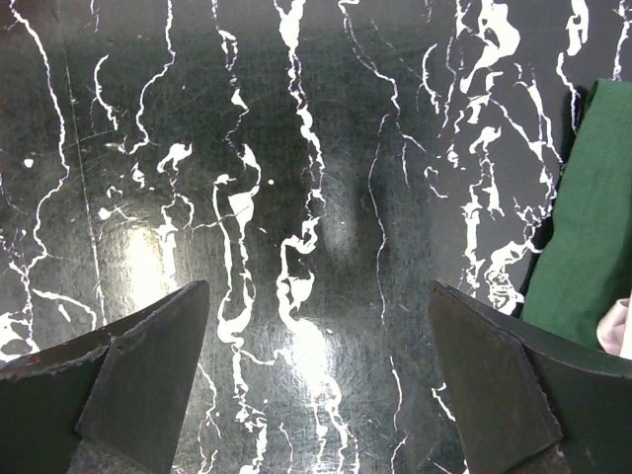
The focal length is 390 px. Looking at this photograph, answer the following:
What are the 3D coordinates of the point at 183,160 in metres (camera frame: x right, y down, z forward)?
(-0.080, -0.047, 0.225)

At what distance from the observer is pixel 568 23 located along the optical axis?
0.24m

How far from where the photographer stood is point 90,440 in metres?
0.07

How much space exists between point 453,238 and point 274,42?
16.2 centimetres

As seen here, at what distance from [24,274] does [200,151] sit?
12.6 centimetres

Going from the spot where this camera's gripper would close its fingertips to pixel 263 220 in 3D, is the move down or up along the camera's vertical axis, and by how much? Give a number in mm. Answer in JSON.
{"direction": "up", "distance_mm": 32}

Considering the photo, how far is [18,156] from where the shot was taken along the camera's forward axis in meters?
0.22

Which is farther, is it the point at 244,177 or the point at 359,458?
the point at 359,458

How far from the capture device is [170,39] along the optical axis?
0.710ft

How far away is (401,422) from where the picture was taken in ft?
0.86

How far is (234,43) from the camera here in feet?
0.72

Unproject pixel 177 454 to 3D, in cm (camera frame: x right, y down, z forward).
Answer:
(-9.3, 13.9, 24.8)

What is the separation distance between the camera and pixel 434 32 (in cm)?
23.1

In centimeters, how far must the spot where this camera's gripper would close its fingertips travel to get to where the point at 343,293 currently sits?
9.9

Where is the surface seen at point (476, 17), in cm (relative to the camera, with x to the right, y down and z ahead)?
(9.5, -13.6, 23.2)

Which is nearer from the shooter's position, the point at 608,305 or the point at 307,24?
the point at 307,24

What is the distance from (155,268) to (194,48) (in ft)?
0.42

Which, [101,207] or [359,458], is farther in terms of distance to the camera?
[359,458]

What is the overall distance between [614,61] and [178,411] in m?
0.31

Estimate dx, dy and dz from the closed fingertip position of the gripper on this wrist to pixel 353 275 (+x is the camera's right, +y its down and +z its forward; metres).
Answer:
(0.023, 0.002, 0.096)

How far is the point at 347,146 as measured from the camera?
23.4cm

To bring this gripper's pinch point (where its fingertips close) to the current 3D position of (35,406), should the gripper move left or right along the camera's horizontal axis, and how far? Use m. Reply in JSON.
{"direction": "left", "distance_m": 0.043}

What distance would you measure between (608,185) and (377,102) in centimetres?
15.5

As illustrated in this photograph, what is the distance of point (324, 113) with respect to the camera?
230 millimetres

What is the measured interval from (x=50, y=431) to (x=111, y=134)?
0.644ft
